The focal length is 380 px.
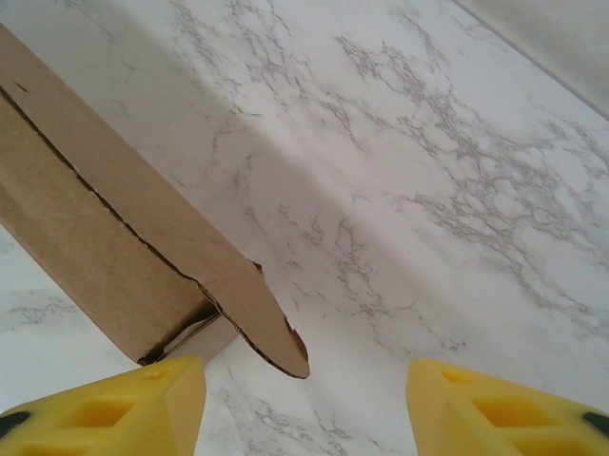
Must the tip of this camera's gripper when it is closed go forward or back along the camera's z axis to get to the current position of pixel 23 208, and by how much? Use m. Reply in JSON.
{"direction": "forward", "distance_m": 0.037}

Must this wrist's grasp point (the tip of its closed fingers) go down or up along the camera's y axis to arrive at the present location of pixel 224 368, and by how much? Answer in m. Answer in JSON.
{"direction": "down", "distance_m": 0.064}

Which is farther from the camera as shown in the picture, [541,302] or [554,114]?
[554,114]

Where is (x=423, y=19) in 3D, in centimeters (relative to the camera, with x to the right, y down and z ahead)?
(14.2, -25.2, 44.2)

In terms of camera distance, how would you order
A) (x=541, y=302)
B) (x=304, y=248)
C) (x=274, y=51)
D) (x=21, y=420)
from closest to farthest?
(x=21, y=420) → (x=304, y=248) → (x=541, y=302) → (x=274, y=51)

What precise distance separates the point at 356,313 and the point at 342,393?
0.205 ft

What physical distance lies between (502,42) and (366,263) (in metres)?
0.348

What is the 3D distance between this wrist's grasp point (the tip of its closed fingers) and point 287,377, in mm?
199

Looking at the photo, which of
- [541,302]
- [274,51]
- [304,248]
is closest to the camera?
[304,248]

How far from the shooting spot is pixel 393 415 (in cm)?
28.3

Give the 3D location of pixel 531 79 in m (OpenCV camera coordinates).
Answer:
(0.270, -0.180, 0.440)

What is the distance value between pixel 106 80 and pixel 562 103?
0.494 meters

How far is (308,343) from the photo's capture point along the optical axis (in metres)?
0.290

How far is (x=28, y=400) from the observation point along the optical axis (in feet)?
0.802

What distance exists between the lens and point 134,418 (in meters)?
0.062

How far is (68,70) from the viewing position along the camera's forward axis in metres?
0.334

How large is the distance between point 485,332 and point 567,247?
134 millimetres

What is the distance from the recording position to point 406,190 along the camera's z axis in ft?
1.164

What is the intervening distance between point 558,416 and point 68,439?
80 millimetres

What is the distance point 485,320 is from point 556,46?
0.362 meters

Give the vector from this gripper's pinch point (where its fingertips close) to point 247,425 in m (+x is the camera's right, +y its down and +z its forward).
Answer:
(-0.040, 0.101, 0.170)

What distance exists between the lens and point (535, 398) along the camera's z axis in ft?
0.225

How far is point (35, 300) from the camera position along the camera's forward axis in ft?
0.870

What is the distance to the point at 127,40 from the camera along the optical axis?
1.170ft

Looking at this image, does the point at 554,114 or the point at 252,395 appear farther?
the point at 554,114

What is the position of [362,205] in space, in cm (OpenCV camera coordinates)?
(5.2, -2.3, 34.0)
